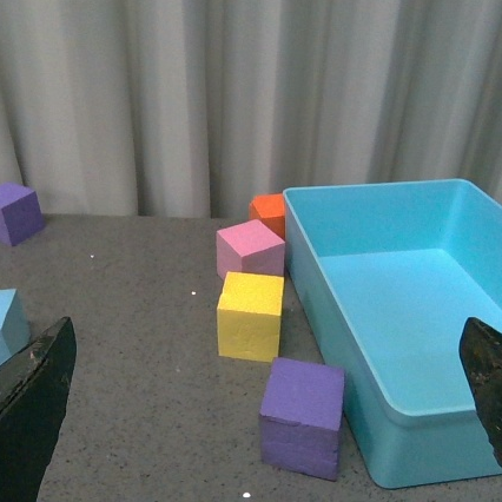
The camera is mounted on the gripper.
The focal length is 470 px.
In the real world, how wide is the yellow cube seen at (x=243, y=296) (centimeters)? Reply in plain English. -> Around 5.8 centimeters across.
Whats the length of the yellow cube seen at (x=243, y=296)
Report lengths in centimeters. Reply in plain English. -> About 8.2 centimeters, I think.
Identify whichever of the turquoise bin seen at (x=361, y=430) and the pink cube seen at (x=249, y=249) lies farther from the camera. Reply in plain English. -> That would be the pink cube.
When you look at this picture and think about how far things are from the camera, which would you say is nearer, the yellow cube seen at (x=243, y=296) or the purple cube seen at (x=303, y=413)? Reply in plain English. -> The purple cube is closer.
